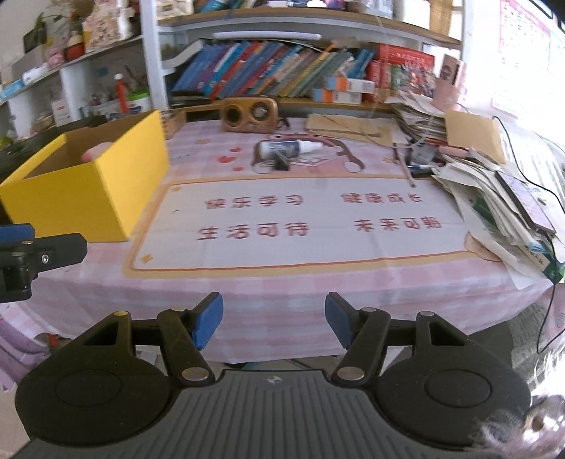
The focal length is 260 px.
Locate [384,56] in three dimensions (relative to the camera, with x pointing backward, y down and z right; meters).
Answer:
(-0.636, -0.562, 0.356)

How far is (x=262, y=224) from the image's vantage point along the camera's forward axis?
328 millimetres

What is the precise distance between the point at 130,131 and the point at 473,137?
69.3 centimetres

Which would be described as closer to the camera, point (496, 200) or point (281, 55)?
point (496, 200)

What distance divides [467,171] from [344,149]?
25.4cm

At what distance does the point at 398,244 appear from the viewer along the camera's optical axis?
0.297m

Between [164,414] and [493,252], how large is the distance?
408 mm

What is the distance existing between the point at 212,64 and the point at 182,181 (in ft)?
1.597

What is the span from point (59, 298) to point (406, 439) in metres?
0.420

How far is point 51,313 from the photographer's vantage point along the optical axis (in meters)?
0.320

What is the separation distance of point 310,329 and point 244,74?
0.723 meters

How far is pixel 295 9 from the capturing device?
0.502 meters

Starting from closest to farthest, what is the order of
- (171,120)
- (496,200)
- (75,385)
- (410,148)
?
(75,385) < (496,200) < (410,148) < (171,120)

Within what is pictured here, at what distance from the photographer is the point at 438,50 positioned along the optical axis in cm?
68.2

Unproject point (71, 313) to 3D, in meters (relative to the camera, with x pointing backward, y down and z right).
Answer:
(-0.306, 0.120, -0.308)

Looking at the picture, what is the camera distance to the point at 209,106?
69.4 cm

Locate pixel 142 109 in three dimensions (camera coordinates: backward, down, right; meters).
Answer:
(-0.719, -0.408, -0.422)

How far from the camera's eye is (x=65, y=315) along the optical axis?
0.316 m

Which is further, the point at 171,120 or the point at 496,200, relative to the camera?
the point at 171,120

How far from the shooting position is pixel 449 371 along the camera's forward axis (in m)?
0.048

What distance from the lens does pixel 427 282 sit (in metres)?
0.251

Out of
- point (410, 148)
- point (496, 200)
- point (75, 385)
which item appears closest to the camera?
point (75, 385)
